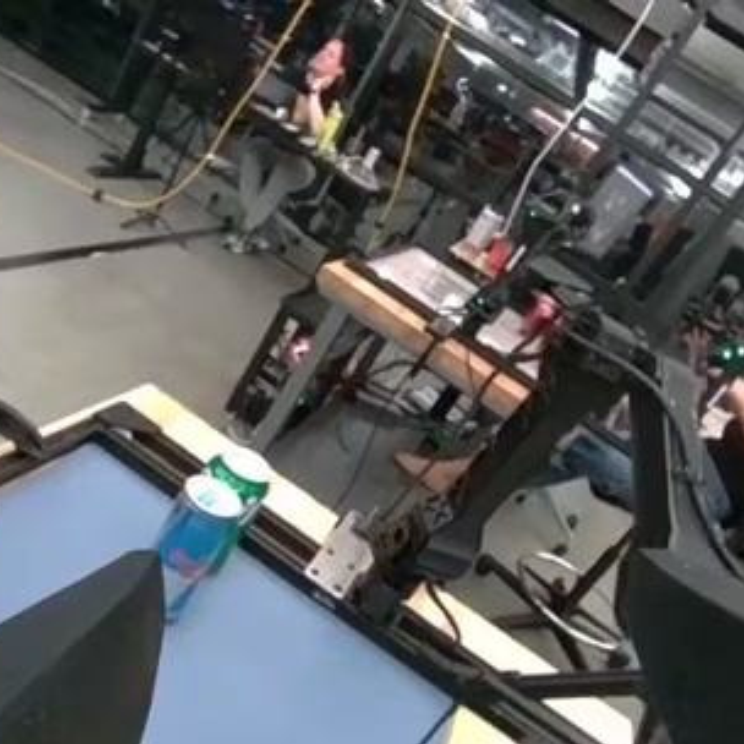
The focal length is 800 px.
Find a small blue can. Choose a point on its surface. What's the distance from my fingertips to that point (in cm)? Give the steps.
Where the fingertips would meet: at (397, 585), depth ≈ 11.0 cm
Small blue can: at (209, 510), depth ≈ 65.6 cm
Forward = object depth − fingertip depth = 65.6 − 11.0 = 54.6 cm
Right of the fingertips ≈ -10.5 cm
Down from the fingertips ≈ 3.3 cm
Distance = √(forward² + right² + down²) = √(54.6² + (-10.5)² + 3.3²) = 55.7 cm
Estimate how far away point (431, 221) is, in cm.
410.0
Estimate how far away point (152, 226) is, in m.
3.87
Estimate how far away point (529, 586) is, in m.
2.68
